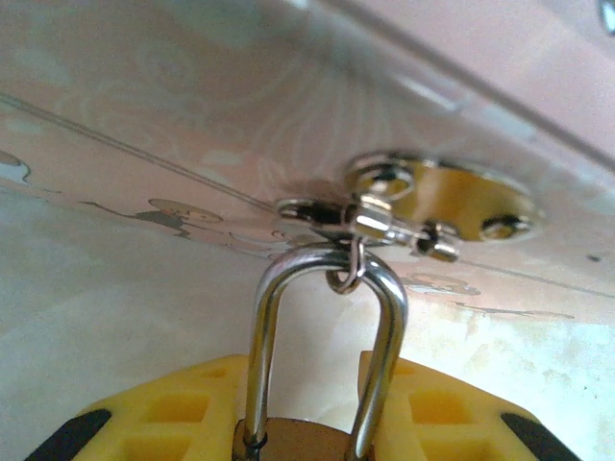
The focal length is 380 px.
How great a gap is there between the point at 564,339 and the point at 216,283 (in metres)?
0.154

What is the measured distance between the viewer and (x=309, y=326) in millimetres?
112

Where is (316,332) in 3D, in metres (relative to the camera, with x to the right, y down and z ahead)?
(0.005, 0.029, 0.112)

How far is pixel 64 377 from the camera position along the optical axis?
0.084 m

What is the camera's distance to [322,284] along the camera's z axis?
0.379 ft

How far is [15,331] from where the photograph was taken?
0.082m

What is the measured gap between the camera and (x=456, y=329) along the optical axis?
13.7 centimetres

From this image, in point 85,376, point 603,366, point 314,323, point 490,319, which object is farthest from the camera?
point 603,366

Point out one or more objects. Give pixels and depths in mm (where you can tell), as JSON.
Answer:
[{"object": "pink picture tin", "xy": [241, 86]}, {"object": "padlock", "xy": [300, 445], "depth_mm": 77}, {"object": "steel shackle", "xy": [261, 336], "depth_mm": 68}]

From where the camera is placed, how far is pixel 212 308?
10.1 centimetres

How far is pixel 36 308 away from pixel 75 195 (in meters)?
0.028

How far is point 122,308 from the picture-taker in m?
0.091

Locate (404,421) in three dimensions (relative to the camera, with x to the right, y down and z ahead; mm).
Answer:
(17, 31, 62)

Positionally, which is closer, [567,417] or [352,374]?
[352,374]

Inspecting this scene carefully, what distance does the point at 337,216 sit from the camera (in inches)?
2.29

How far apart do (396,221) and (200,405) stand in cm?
5.0

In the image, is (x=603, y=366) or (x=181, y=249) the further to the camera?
(x=603, y=366)
